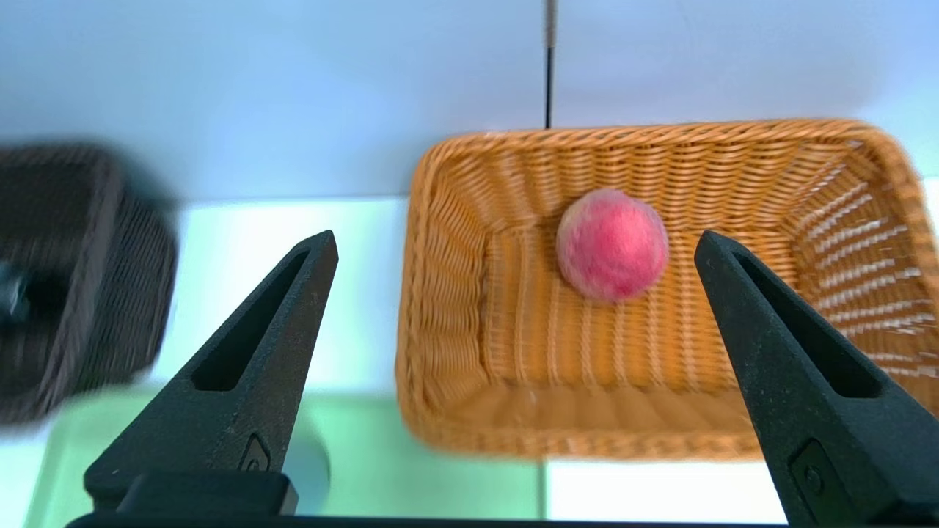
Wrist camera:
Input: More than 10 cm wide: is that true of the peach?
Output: no
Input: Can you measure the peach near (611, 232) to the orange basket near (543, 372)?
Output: 11.3 cm
